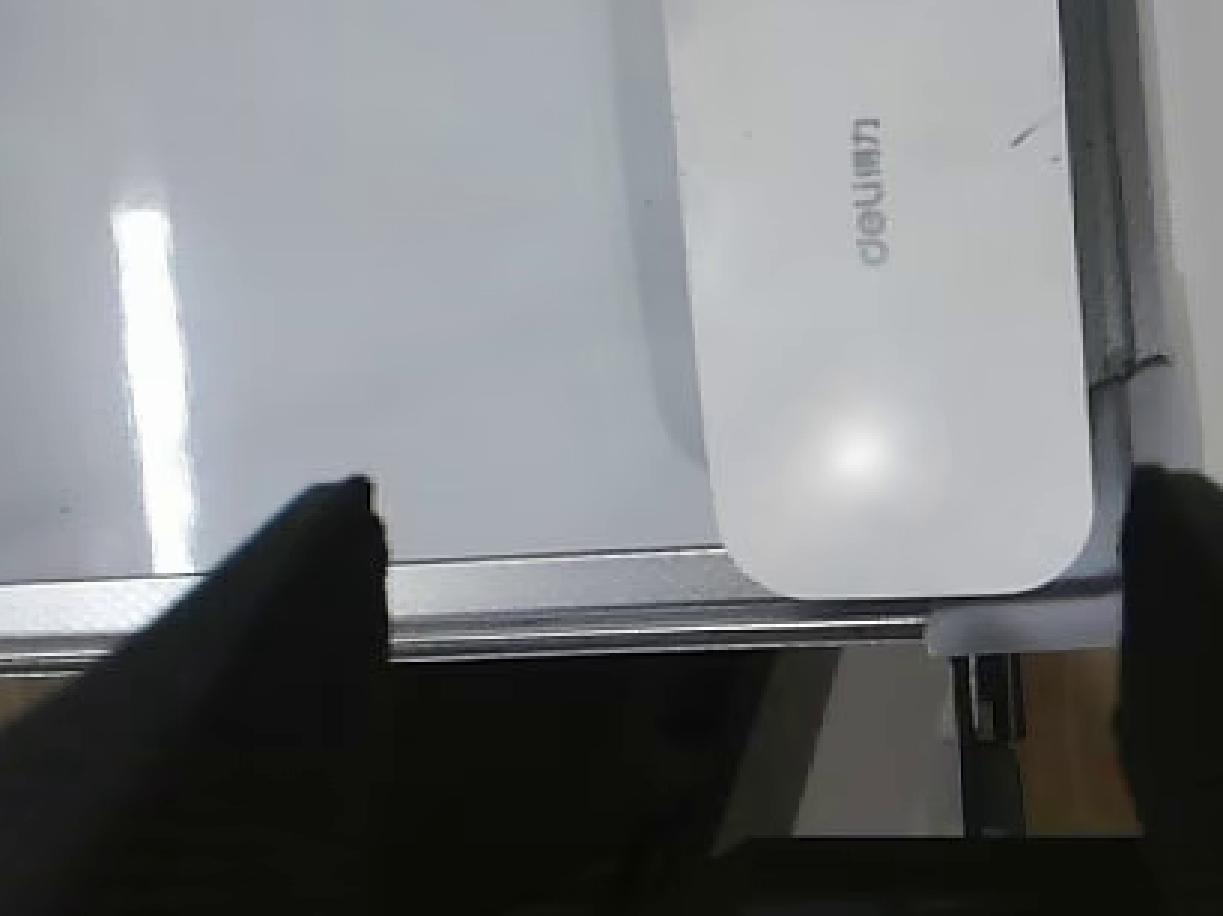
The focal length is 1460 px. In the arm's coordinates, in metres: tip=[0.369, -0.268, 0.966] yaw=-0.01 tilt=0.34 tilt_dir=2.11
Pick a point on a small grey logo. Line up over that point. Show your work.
Small grey logo: pixel (866, 132)
Going straight down, the gripper lands at: (871, 305)
Offset right in the picture ≈ -0.001 m
Offset up in the picture ≈ 0.030 m
Picture right, in the arm's axes = (cos(yaw), sin(yaw)) = (cos(-0.01), sin(-0.01)) = (1.000, -0.010)
Picture up, in the arm's axes = (-sin(yaw), cos(yaw)) = (0.010, 1.000)
Move = offset right × picture right + offset up × picture up = -0.001 × (1.000, -0.010) + 0.030 × (0.010, 1.000) = (-0.001, 0.030) m
Goal = tip + move = (0.369, -0.268) + (-0.001, 0.030) = (0.368, -0.238) m
Length of the move = √((-0.001)² + 0.030²) = 0.030 m
Lined up to begin with (within 0.02 m)? 0.030 ≥ 0.02, so no
